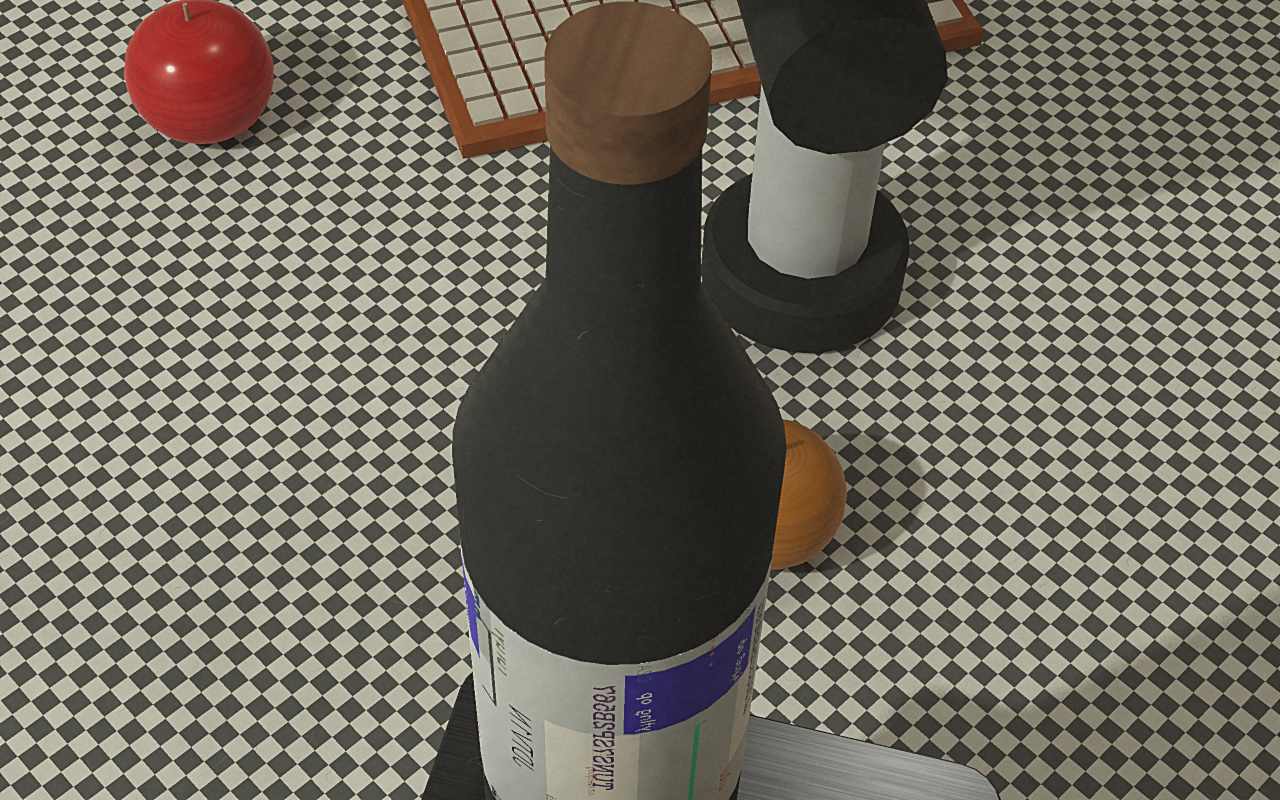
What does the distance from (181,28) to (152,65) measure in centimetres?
2.4

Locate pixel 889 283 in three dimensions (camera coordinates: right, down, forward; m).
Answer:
(0.120, -0.056, 0.899)

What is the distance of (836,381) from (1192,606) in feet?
0.641

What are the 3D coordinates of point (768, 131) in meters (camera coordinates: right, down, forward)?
(0.058, -0.121, 0.842)

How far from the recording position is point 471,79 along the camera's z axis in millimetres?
1002

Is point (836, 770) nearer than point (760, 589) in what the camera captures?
No

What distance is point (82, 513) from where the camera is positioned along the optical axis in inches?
33.37

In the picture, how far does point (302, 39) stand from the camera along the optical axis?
104.4cm

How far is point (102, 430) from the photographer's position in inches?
34.50

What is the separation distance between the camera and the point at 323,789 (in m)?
0.768

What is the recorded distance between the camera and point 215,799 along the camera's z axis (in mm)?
764

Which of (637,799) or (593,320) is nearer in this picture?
(593,320)

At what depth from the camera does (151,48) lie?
3.092ft

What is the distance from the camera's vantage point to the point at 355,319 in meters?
0.921

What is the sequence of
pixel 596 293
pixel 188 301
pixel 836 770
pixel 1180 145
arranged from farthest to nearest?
pixel 1180 145 → pixel 188 301 → pixel 836 770 → pixel 596 293

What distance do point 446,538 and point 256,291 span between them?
0.178 meters
